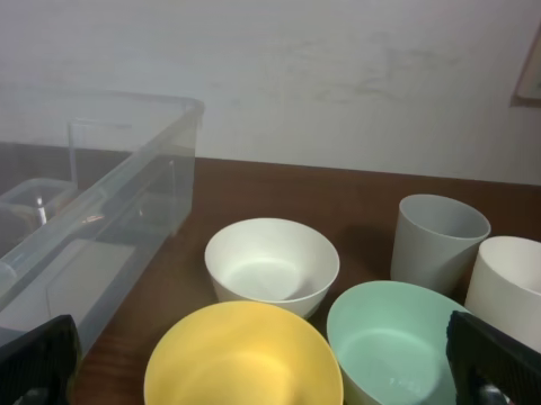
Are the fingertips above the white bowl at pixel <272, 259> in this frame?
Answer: no
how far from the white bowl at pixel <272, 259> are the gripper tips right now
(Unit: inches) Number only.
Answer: 11.3
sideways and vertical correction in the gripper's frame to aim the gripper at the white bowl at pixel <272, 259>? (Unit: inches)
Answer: 0.6 right; 5.6 down
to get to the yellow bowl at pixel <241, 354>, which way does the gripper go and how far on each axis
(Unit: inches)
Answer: 0.4 left; 6.0 down; 5.2 forward
